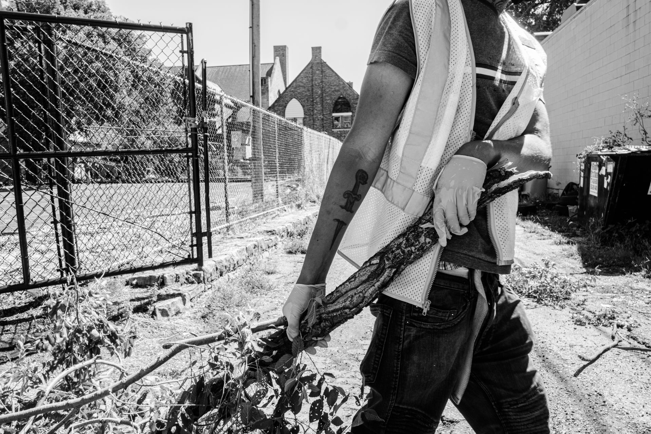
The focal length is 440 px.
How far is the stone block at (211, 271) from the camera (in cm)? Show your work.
Opposite edges: (207, 260), (212, 281)
Actual size ~ 22.7 cm
Size in pixels = sqrt((212 - 207)**2 + (281 - 260)**2) = 22 px
Distance = focal length * actual size / size in pixels = 440 * 22.7 / 22 = 454.0 cm
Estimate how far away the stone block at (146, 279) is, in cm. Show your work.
Opposite edges: (126, 280), (161, 279)
Actual size ~ 33.2 cm
Size in pixels = sqrt((161 - 126)**2 + (280 - 279)**2) = 35 px
Distance = focal length * actual size / size in pixels = 440 * 33.2 / 35 = 417.4 cm
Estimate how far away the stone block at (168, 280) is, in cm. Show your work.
Opposite edges: (158, 280), (176, 277)
Actual size ~ 17.8 cm
Size in pixels = sqrt((176 - 158)**2 + (280 - 277)**2) = 18 px
Distance = focal length * actual size / size in pixels = 440 * 17.8 / 18 = 435.1 cm
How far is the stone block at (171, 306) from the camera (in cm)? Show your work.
Opposite edges: (152, 314), (183, 304)
Actual size ~ 29.4 cm
Size in pixels = sqrt((183 - 152)**2 + (314 - 304)**2) = 33 px
Distance = focal length * actual size / size in pixels = 440 * 29.4 / 33 = 392.0 cm
